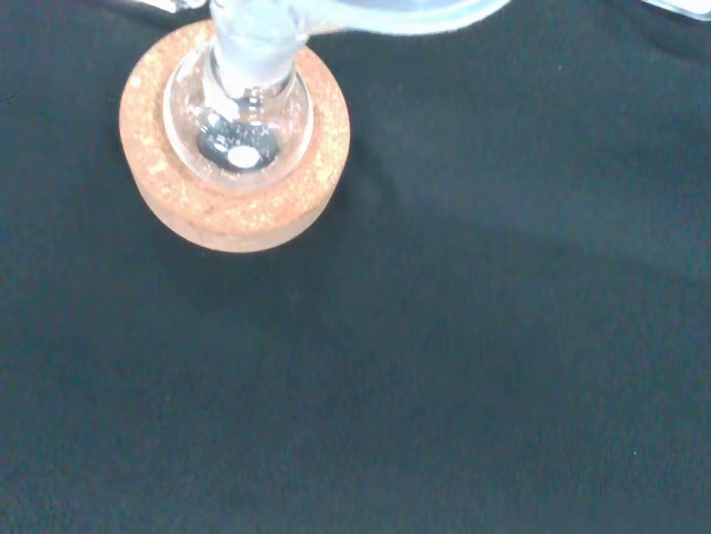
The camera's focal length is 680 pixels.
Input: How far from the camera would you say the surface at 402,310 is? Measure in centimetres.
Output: It's roughly 26.2 centimetres from the lens.
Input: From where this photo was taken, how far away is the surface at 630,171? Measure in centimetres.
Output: Somewhere near 29.6 centimetres.
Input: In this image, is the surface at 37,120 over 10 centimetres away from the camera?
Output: yes
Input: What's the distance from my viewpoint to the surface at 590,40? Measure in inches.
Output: Estimated at 12.1 inches.
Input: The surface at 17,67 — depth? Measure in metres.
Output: Maybe 0.252 metres.
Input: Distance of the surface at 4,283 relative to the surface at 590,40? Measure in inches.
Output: roughly 10.2 inches
